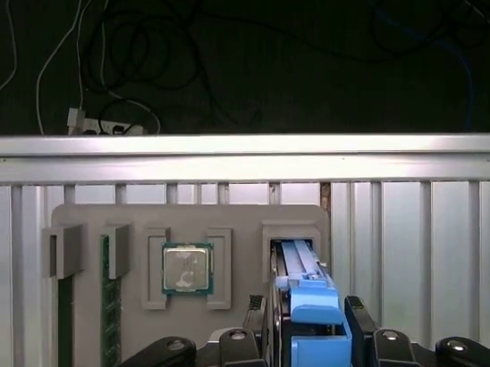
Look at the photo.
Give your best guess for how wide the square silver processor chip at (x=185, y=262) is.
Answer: Probably around 3.3 centimeters.
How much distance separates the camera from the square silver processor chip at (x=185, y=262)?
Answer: The depth is 25.3 centimeters.
